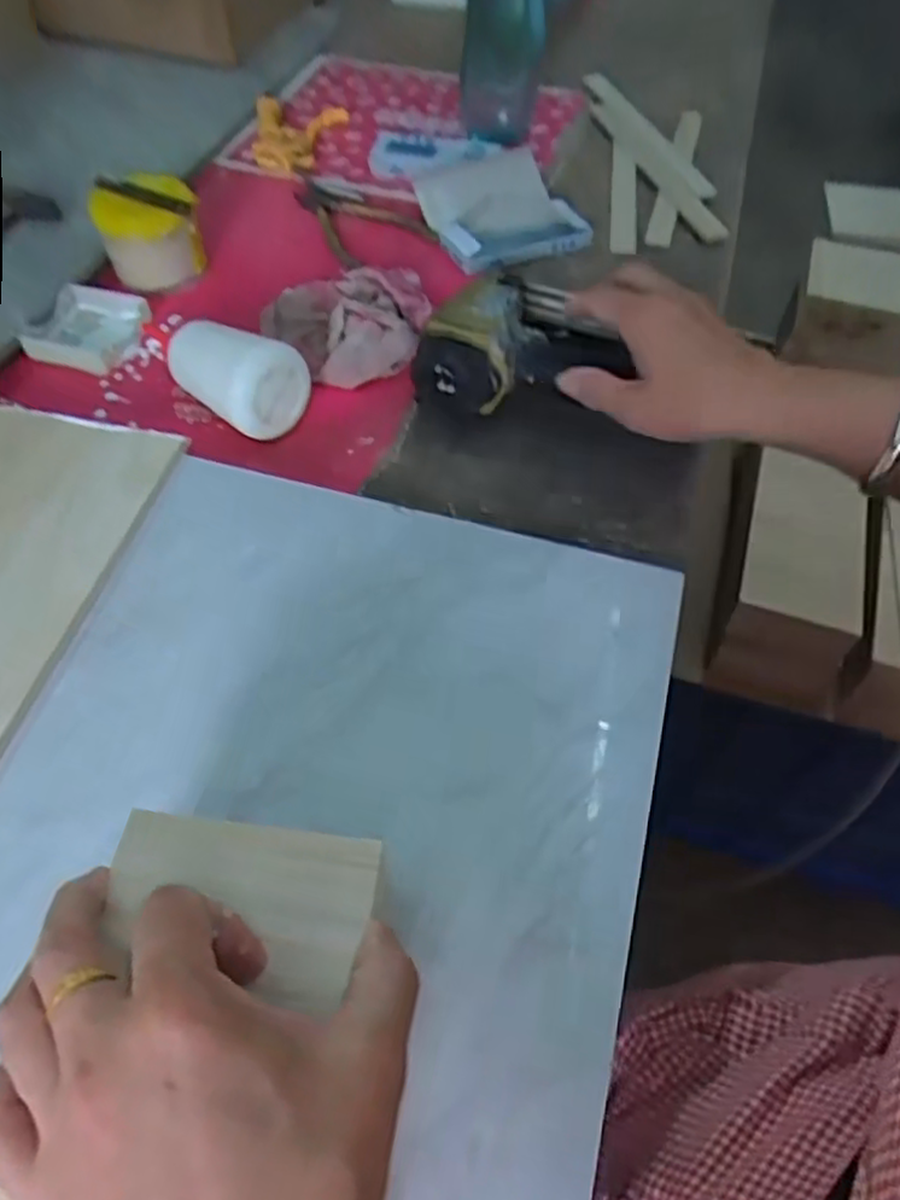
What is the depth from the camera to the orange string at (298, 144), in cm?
77.3
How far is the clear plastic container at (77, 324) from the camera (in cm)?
59.6
